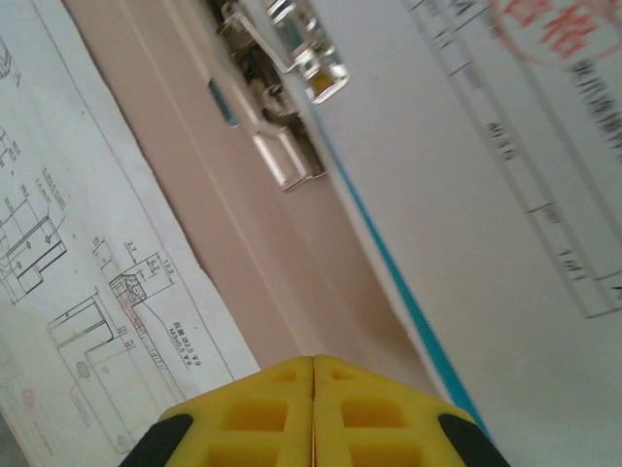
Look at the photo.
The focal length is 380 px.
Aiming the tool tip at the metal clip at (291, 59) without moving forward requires 0.6 cm to the left and 6.9 cm up.
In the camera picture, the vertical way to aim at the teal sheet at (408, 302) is up.
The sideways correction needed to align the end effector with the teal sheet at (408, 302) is 2.4 cm to the right.
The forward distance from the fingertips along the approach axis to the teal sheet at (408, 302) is 1.2 cm.
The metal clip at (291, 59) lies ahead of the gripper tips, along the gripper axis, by 3.7 cm.
